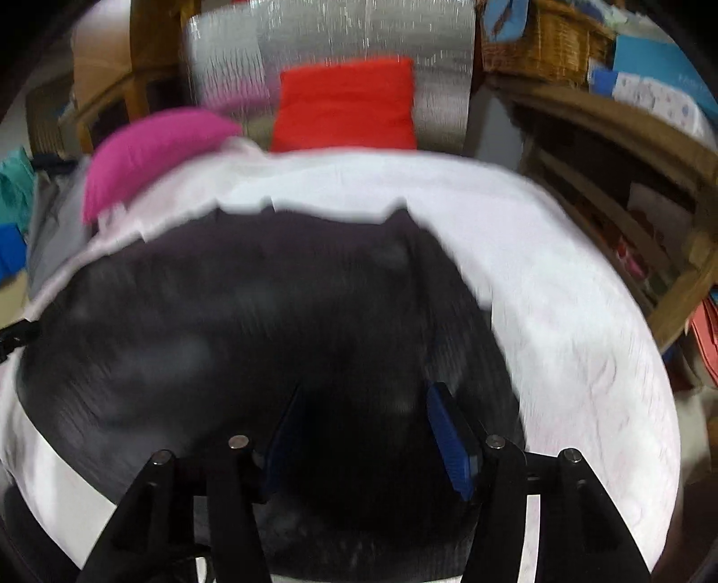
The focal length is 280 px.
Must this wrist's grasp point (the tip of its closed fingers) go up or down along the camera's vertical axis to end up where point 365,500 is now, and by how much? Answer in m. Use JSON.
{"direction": "down", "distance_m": 0.041}

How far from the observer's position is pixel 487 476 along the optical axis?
0.212 feet

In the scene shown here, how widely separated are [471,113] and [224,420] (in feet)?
3.159

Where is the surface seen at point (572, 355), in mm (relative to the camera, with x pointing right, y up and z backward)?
(189, -38, -197)

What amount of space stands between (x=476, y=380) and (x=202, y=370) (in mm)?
147

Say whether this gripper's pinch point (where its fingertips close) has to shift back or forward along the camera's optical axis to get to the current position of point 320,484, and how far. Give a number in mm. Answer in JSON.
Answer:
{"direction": "back", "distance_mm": 29}

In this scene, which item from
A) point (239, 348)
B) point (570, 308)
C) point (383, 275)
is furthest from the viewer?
point (570, 308)

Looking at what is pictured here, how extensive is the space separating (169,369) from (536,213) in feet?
1.609

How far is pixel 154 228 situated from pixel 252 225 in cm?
31.6

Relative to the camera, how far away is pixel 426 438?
0.111 metres

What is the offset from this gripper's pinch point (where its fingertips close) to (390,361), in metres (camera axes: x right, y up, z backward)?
(0.012, 0.012, -0.010)

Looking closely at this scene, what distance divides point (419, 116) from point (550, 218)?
58.9 cm

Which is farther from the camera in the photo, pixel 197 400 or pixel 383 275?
pixel 383 275

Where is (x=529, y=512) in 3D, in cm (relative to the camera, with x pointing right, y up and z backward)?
(10.3, -12.3, -11.5)

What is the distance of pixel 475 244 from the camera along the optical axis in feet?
0.938

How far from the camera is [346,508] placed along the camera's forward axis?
0.093m

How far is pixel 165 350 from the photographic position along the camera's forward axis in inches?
5.44

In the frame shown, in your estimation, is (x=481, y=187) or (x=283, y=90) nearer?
(x=481, y=187)

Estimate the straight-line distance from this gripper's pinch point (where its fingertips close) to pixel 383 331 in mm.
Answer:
36

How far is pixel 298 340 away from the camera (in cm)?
14.9

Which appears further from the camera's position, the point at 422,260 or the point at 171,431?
the point at 422,260

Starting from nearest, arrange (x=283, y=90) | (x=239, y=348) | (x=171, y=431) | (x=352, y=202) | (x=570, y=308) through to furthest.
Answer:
1. (x=171, y=431)
2. (x=239, y=348)
3. (x=570, y=308)
4. (x=352, y=202)
5. (x=283, y=90)

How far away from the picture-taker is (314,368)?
0.455 feet

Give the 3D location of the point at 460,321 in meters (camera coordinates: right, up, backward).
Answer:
(0.055, -0.004, -0.152)

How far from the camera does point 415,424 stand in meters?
0.116

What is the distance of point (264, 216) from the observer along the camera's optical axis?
0.864 feet

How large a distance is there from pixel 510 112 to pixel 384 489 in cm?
100.0
